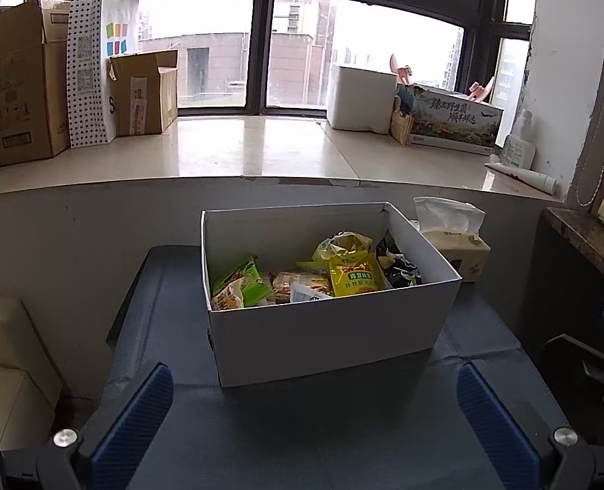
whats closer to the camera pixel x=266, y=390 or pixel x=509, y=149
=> Pixel x=266, y=390.
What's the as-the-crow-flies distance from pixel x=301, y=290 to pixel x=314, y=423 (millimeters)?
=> ~153 mm.
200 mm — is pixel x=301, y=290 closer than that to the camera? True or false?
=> False.
